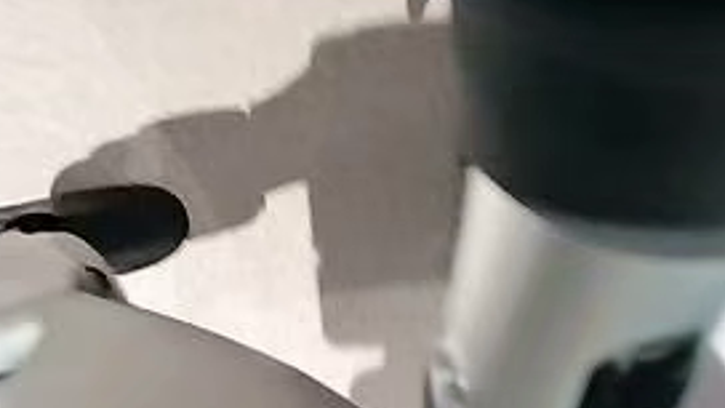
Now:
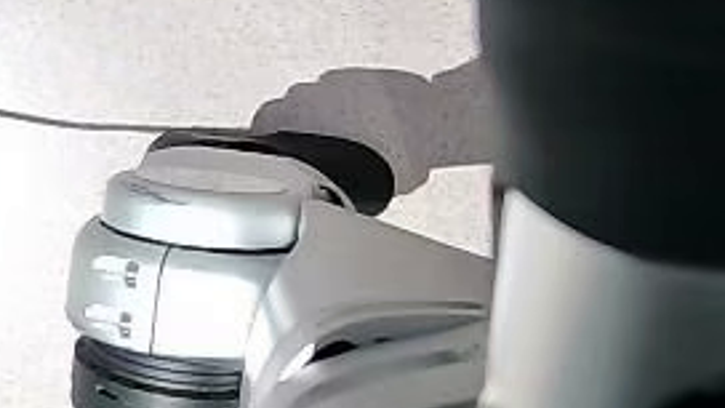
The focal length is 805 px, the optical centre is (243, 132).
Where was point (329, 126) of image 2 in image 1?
[106, 179]
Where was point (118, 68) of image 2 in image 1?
out of view
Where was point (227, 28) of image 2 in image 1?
out of view
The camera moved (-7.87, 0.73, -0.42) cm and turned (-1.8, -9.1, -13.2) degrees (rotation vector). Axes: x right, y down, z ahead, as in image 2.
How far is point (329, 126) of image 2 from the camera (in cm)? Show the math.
Same point in image 1: (106, 179)
Lens distortion: small
Without the rotation = (106, 179) rotated by (1.8, 9.1, 13.2) degrees = (230, 136)
Disparity in x = 230 − 329 = -99 px
Pixels from centre = 230 − 243 = -13 px
Depth = (focal length × move right − pixels from centre × move ahead) / disparity = (805 × (-7.87) − (-13) × (-0.42)) / (-99) = (-6335.35 − 5.46) / (-99) = -6340.81 / (-99) = 64.0 cm
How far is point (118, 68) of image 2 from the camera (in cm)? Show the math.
Same point in image 1: out of view, so can't triangulate
Estimated depth ≈ 62.9 cm
